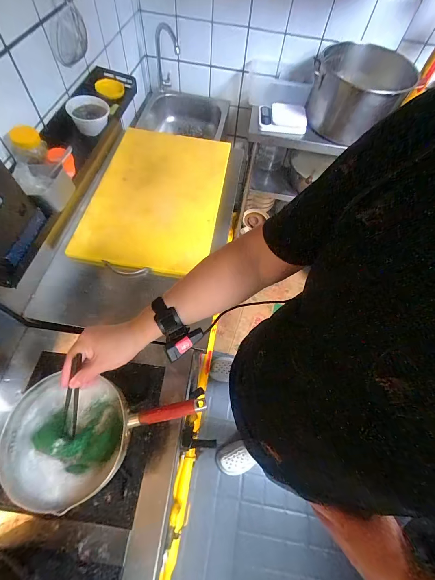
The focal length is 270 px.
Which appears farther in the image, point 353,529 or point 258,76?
point 258,76

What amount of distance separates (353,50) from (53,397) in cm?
148.4

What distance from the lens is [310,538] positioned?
42.87 inches

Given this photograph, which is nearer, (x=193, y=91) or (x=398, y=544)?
(x=398, y=544)

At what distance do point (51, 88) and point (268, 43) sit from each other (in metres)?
0.832

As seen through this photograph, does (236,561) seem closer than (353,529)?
No

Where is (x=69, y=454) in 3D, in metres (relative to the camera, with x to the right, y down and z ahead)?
(-0.276, 0.306, 0.506)

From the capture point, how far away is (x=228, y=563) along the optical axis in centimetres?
106.7

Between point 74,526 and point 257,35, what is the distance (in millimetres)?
1598

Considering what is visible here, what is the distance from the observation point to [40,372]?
0.624 m

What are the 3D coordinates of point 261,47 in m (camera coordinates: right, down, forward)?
(0.176, -0.977, 1.094)

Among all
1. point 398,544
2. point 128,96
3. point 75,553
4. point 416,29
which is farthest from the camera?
point 416,29

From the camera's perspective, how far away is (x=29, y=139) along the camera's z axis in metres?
0.600

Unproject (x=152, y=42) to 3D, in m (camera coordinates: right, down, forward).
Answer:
(-0.272, -1.035, 1.135)

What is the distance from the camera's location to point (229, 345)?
1.440 m

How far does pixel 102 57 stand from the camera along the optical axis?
3.026 ft

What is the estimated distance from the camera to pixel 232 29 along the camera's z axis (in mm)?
1083

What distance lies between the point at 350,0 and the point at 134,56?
0.816 metres

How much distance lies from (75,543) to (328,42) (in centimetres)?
163.9

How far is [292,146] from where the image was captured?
44.84 inches

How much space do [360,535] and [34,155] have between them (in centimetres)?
92.3

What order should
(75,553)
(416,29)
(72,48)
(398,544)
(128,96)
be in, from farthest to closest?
1. (416,29)
2. (128,96)
3. (72,48)
4. (75,553)
5. (398,544)

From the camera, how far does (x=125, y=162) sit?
2.955 feet
